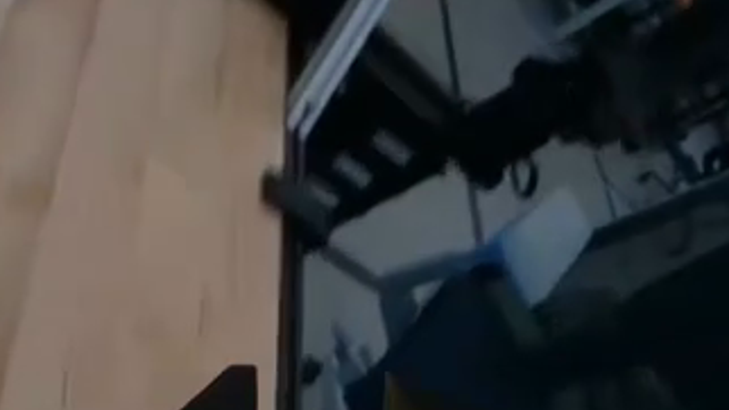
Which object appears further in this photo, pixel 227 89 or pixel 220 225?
pixel 227 89

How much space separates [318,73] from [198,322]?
233 millimetres

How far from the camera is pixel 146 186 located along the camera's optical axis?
1.243 ft

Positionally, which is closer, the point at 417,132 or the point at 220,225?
the point at 220,225

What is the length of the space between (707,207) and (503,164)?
1.723 ft

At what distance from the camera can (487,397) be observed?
3.913 feet

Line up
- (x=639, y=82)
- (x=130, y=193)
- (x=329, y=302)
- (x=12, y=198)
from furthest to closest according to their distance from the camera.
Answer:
(x=639, y=82), (x=329, y=302), (x=130, y=193), (x=12, y=198)

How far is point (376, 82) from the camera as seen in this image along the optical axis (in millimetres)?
620

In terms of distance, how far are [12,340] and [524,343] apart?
102.0cm

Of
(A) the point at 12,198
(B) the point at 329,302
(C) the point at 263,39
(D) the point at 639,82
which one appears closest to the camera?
(A) the point at 12,198

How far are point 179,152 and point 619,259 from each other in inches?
35.39

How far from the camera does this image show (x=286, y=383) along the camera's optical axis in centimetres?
39.5

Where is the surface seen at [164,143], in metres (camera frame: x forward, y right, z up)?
(0.406, -0.113, 0.034)

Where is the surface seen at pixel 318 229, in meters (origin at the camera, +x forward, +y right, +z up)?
(0.471, -0.031, -0.016)

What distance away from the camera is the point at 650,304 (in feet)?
3.67

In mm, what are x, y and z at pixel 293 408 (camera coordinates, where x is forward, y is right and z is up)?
(392, -39, -111)

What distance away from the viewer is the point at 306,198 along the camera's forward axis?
477 mm

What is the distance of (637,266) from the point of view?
1145 mm

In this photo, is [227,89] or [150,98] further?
[227,89]

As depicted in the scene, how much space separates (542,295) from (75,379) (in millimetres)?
677

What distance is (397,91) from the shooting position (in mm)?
637

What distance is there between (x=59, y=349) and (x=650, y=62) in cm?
53.7

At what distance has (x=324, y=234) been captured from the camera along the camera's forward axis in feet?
1.56
